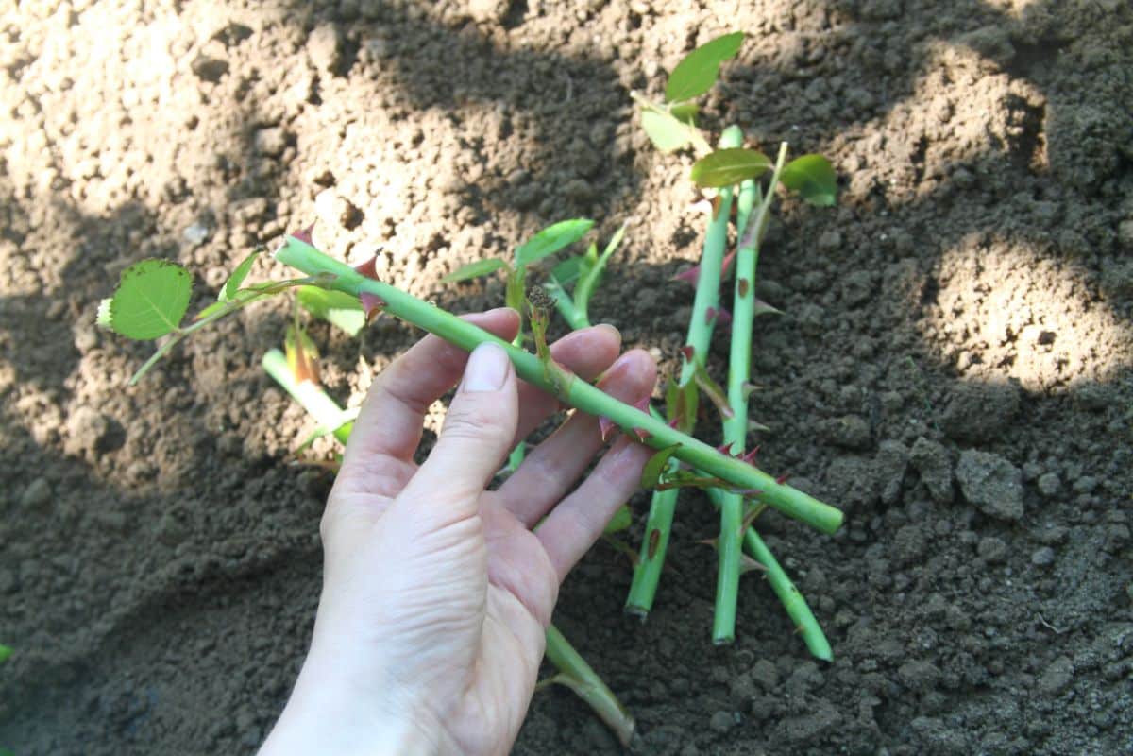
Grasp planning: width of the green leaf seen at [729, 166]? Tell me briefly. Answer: Something like 1.5 cm.
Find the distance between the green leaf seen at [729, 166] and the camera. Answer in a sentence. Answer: I'd estimate 66.3 cm.
